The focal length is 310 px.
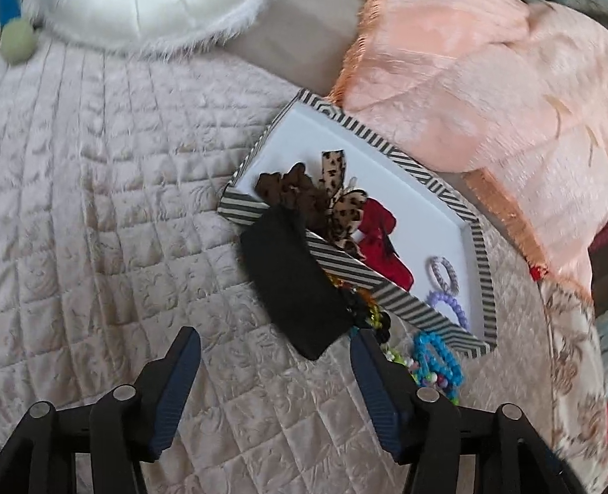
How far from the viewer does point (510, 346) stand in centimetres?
37.7

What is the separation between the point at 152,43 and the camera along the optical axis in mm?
298

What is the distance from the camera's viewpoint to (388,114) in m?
0.473

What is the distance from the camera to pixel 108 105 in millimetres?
247

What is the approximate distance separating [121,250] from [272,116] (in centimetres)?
26.3

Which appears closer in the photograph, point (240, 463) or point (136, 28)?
point (240, 463)

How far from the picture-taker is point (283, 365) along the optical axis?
0.199 metres

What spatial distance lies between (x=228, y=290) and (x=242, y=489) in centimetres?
13.9

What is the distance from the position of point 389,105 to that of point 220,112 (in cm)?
29.3

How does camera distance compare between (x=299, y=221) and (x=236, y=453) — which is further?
(x=299, y=221)

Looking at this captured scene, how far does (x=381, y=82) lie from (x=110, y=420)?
518 millimetres

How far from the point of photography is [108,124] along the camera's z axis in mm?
236

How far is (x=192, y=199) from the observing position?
0.243 meters

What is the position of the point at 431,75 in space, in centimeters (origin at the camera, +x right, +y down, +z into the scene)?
(20.9, -27.3, 40.5)

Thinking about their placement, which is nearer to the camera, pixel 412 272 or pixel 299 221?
pixel 299 221

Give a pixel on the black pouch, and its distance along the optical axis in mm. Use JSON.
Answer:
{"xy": [293, 280], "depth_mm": 204}

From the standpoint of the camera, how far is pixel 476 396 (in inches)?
11.12

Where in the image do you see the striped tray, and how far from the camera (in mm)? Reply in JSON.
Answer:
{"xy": [348, 270], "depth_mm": 248}

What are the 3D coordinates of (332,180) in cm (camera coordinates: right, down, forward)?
(2.8, -6.5, 29.6)
